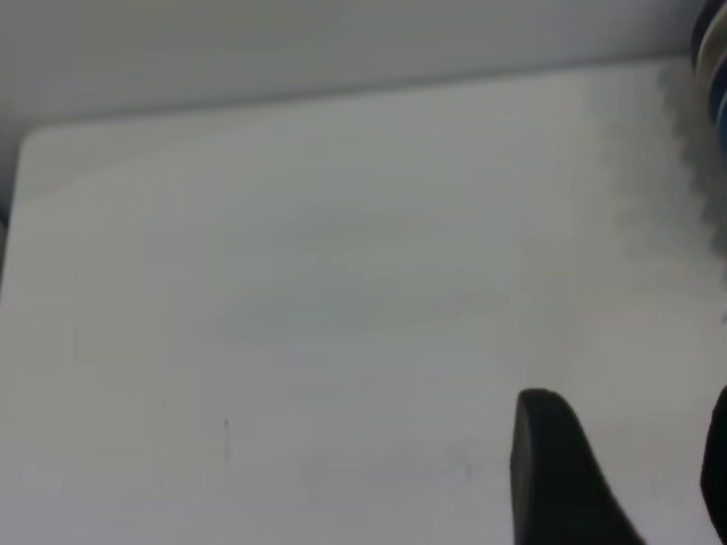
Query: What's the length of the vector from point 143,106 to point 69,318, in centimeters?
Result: About 25.0 centimeters, straight-line.
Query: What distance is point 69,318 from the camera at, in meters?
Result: About 0.648 meters.
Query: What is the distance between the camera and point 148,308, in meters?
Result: Maybe 0.653 meters.
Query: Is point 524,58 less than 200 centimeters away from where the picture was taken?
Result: Yes
